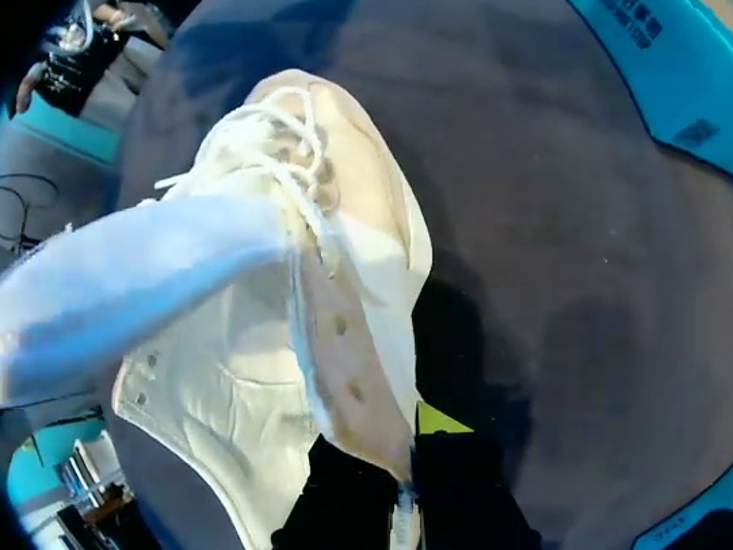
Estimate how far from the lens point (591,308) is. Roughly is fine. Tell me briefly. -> Somewhere near 14 cm.
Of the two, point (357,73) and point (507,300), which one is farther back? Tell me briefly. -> I think point (357,73).
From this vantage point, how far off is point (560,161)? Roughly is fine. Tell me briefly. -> Somewhere near 15 cm.
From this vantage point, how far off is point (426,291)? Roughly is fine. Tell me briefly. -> About 16 cm from the camera.
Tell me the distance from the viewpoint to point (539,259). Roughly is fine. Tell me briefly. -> I'd say 15 cm.
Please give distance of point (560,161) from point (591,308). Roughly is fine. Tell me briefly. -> Straight line: 10 cm.
